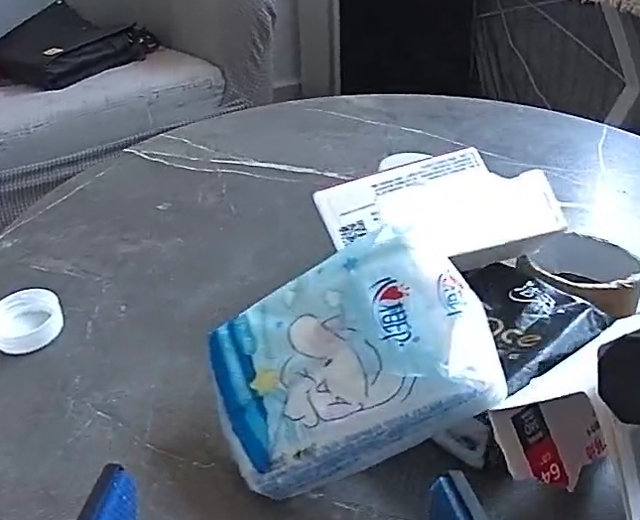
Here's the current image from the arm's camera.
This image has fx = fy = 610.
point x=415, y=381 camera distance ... 14.5 centimeters
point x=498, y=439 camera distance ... 14.6 centimeters
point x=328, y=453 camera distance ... 14.9 centimeters
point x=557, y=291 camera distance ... 20.8 centimeters
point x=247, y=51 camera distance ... 106.5 centimeters
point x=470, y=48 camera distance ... 171.4 centimeters
